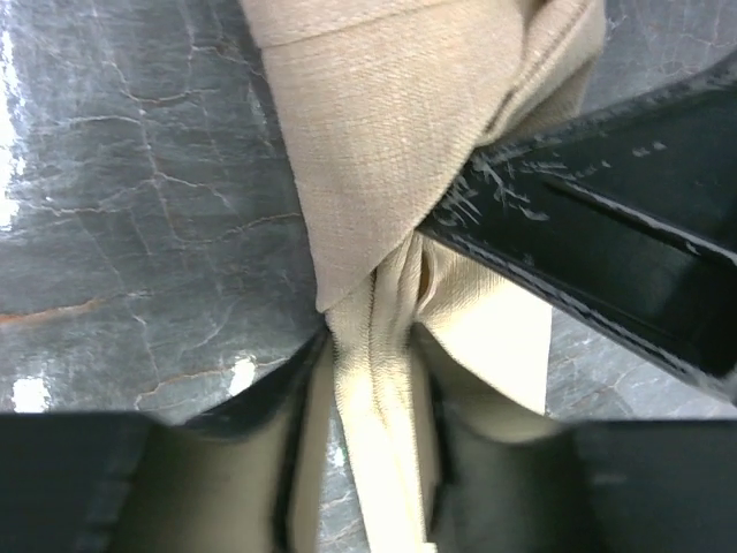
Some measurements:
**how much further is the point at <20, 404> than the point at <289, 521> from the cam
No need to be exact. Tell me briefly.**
5 cm.

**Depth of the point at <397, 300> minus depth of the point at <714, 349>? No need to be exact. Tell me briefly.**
6 cm more distance.

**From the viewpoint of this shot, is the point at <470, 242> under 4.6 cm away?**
No

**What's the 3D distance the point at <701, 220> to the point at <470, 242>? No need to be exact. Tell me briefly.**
Close to 4 cm.

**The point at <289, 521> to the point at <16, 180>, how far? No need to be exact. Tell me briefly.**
roughly 9 cm

